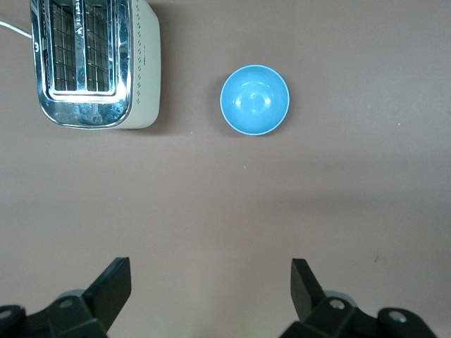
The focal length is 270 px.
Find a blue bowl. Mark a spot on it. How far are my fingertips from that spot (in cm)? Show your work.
Where the fingertips would meet: at (210, 275), depth ≈ 16.4 cm
Blue bowl: at (254, 94), depth ≈ 55.9 cm
Ahead = object depth - fingertip depth = 55.9 - 16.4 = 39.5 cm
Right of the fingertips ≈ 6.6 cm
Down from the fingertips ≈ -22.1 cm
Straight-line distance = √(ahead² + right² + down²) = √(39.5² + 6.6² + (-22.1)²) = 45.7 cm
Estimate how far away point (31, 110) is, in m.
0.603
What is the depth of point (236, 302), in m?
0.651
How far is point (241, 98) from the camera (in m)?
0.562
